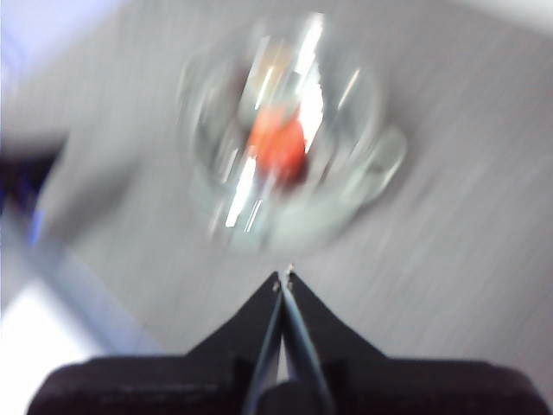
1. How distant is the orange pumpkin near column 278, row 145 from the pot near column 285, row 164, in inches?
roughly 1.2 in
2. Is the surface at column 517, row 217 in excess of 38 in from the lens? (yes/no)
no
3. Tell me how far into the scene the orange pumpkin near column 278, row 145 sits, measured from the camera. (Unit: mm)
roughly 493 mm
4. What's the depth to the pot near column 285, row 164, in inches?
roughly 20.2 in
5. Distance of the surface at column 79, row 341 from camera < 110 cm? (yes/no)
yes
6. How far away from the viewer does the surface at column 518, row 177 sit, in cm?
roughly 54.6 cm
